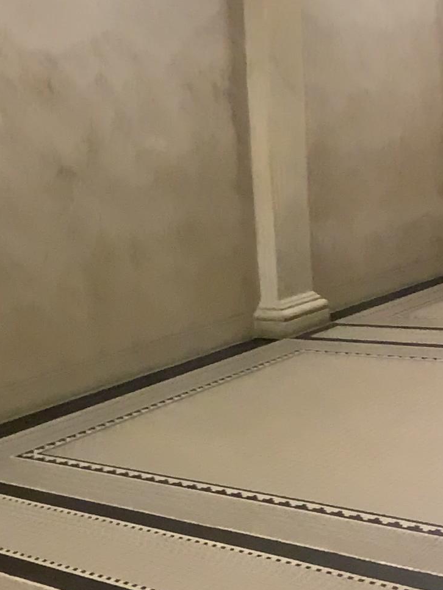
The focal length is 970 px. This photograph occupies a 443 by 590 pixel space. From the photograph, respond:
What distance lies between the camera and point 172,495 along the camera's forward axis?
4222 mm

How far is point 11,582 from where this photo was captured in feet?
11.2

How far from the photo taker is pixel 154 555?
359 cm

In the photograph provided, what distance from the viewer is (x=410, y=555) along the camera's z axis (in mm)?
3443
